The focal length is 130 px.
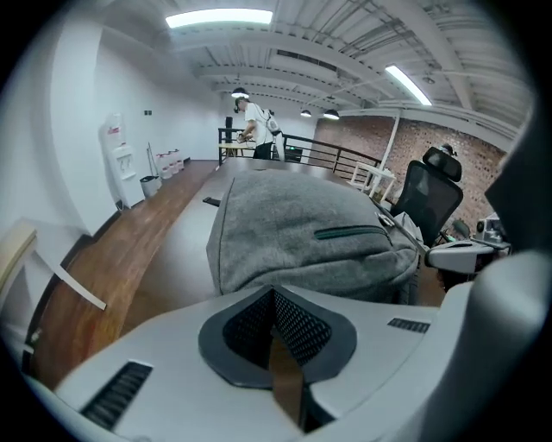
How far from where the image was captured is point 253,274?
130 millimetres

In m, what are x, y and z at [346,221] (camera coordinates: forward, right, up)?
(0.179, 0.112, -0.006)

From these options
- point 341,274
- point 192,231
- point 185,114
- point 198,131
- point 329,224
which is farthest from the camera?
point 198,131

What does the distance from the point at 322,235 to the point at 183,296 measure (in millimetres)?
232

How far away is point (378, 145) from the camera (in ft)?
9.354

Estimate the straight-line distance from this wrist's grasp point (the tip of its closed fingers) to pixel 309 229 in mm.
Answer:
81

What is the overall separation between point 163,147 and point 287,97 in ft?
14.715

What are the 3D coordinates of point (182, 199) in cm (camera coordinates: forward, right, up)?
(175.4, -138.6, 26.7)

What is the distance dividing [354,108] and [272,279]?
5938mm

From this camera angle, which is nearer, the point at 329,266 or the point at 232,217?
the point at 329,266

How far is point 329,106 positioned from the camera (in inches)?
160.94

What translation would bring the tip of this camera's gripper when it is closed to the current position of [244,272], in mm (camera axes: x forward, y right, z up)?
(24, -38, -7)

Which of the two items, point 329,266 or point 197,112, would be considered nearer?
point 329,266

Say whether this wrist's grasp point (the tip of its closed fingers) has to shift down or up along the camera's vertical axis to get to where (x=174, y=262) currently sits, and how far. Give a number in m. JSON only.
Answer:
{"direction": "down", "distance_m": 0.032}

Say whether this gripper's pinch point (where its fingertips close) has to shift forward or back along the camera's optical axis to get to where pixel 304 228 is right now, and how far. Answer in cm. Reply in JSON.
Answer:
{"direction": "forward", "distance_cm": 6.0}

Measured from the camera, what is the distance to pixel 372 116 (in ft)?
9.184

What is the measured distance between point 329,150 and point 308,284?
14.746 feet

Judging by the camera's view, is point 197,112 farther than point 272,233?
Yes

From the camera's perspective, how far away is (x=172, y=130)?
7.211ft

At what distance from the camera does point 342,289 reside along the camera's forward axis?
128mm

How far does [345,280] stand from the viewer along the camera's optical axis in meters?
0.135

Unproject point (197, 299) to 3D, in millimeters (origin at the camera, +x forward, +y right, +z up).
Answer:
(167, -117, -129)

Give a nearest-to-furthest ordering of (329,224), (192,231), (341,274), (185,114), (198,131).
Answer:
(341,274)
(329,224)
(192,231)
(185,114)
(198,131)

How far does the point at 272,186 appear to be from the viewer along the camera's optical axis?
22.2 centimetres

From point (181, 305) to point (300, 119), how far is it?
6055 millimetres

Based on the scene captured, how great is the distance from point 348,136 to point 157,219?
5727 millimetres

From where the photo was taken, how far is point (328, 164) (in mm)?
3661
